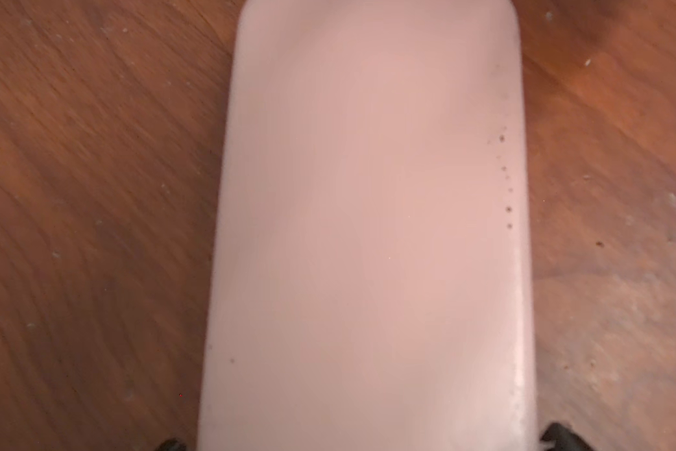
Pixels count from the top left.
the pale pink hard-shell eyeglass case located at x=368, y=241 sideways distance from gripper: Left by 0.2 cm.
